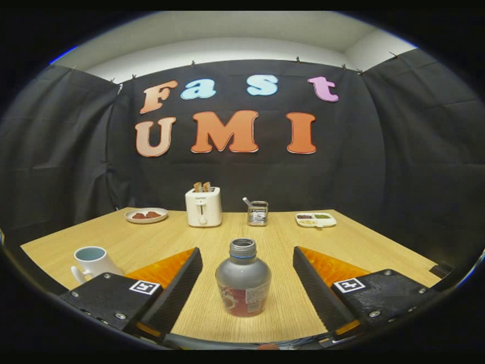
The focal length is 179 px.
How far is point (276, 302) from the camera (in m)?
0.264
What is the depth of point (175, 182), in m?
1.021
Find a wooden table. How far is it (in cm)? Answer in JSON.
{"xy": [369, 241], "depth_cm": 49.7}
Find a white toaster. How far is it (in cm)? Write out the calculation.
Position in the image: (203, 207)
Endpoints: (186, 209), (221, 206)
Span in pixels = sqrt((221 - 186)^2 + (209 - 206)^2) = 35 px
Physical span: about 15.0 cm
Distance = focal length * physical span / span in pixels = 179 * 15.0 / 35 = 76.7 cm
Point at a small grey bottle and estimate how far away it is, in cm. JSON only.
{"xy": [243, 280], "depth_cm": 19.5}
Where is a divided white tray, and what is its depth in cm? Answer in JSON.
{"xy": [315, 220], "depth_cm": 75.5}
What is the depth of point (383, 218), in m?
0.929
